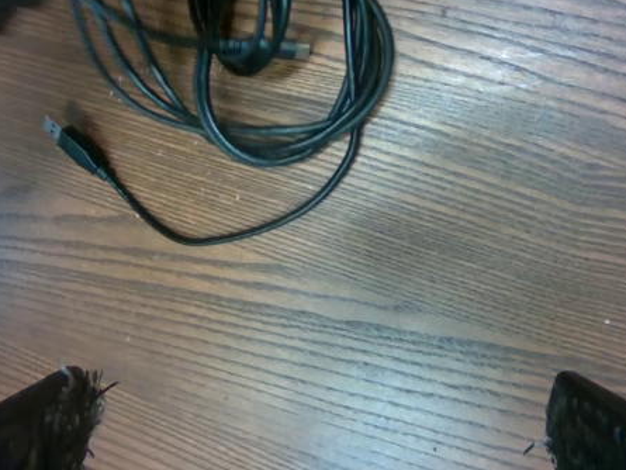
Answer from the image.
How far does the spot at (207,449) lie from the point of view of this shot? Answer in a sentence. The depth of the spot at (207,449) is 30.1 cm.
Ranking the spot at (120,442) and the spot at (66,4) by distance from the camera, which comes out farther? Answer in a sentence. As for the spot at (120,442) and the spot at (66,4), the farther away is the spot at (120,442).
Relative to the camera, is the spot at (471,127) nearer than the spot at (220,334)? yes
Give me the depth of the spot at (97,148). Answer in a sentence. By my estimate, the spot at (97,148) is 27.9 cm from the camera.
How far away from the viewer does the spot at (99,341) sit? Answer in a sentence. In camera coordinates, the spot at (99,341) has a depth of 31.0 cm.
